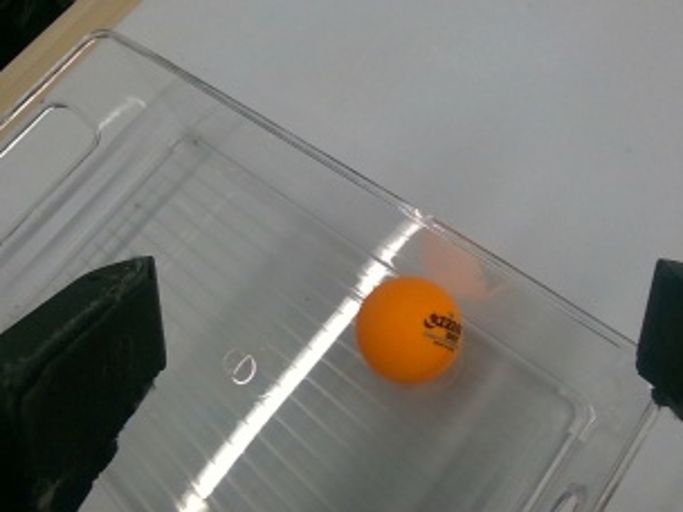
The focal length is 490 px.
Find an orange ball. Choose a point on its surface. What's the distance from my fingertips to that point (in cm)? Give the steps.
Where the fingertips would meet: pixel (401, 270), depth ≈ 11.2 cm
Orange ball: pixel (407, 315), depth ≈ 16.9 cm
Ahead = object depth - fingertip depth = 16.9 - 11.2 = 5.7 cm
Right of the fingertips ≈ 0.8 cm
Down from the fingertips ≈ 1.9 cm
Total distance = √(ahead² + right² + down²) = √(5.7² + 0.8² + 1.9²) = 6.1 cm
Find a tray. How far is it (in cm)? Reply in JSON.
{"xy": [131, 167], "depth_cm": 28.6}
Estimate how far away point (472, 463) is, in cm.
18.4
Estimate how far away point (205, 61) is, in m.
0.31
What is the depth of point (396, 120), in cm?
25.6
